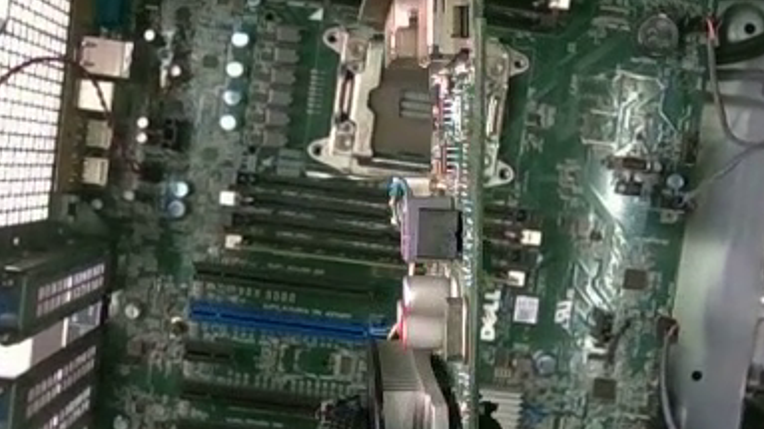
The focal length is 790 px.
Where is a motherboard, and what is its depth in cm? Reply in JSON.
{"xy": [250, 136], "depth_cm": 39.3}
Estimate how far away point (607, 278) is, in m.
0.398
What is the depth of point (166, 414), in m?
0.400
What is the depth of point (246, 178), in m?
0.382
